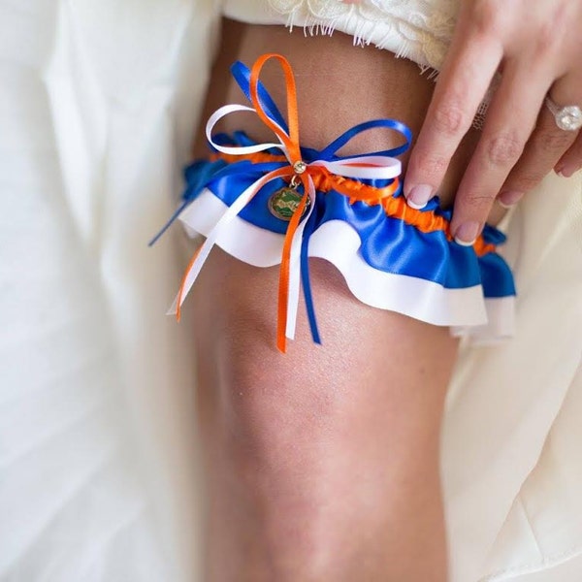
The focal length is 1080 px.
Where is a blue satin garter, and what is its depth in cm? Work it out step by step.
Location: (341, 229)
Opposite edges: (190, 165), (513, 302)
Size in pixels = √((513 − 190)² + (302 − 165)²) = 351 px
True size ≈ 14.8 cm
Depth = focal length × true size ÷ size in pixels = 1080 × 14.8 ÷ 351 = 45.5 cm
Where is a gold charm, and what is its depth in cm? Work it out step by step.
Location: (286, 203)
Opposite edges: (269, 208), (308, 198)
Size in pixels = √((308 − 269)² + (208 − 198)²) = 40 px
True size ≈ 1.7 cm
Depth = focal length × true size ÷ size in pixels = 1080 × 1.7 ÷ 40 = 45.9 cm
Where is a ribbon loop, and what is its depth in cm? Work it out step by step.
Location: (297, 178)
Opposite edges: (279, 347), (288, 62)
Size in pixels = √((288 − 279)² + (347 − 62)²) = 285 px
True size ≈ 11.8 cm
Depth = focal length × true size ÷ size in pixels = 1080 × 11.8 ÷ 285 = 44.7 cm
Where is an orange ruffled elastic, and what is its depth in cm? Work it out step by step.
Location: (367, 197)
Opposite edges: (213, 152), (495, 247)
Size in pixels = √((495 − 213)² + (247 − 152)²) = 298 px
True size ≈ 12.4 cm
Depth = focal length × true size ÷ size in pixels = 1080 × 12.4 ÷ 298 = 44.9 cm
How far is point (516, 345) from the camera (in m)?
0.524
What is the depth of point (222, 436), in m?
0.478
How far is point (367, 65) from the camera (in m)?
0.451
